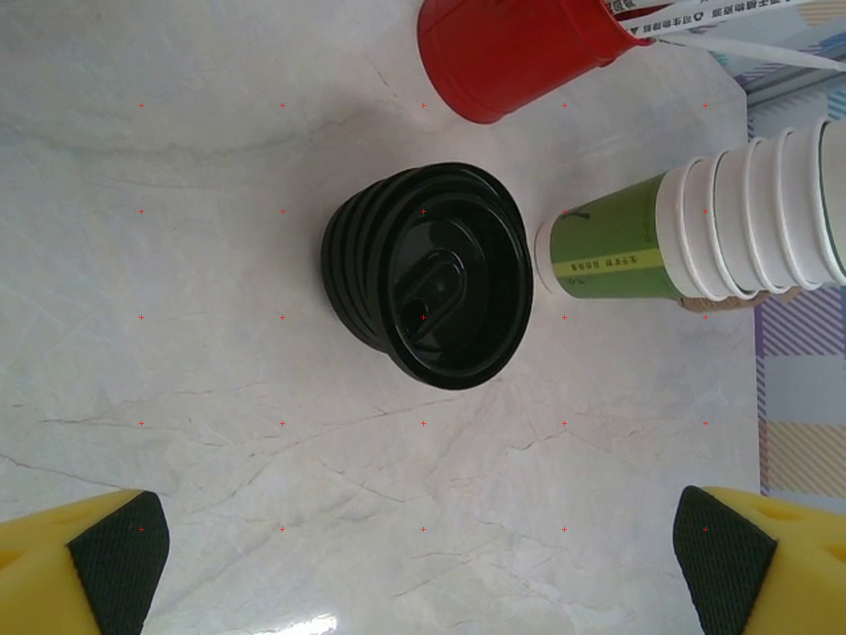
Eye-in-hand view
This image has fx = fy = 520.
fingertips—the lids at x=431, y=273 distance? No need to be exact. 15 centimetres
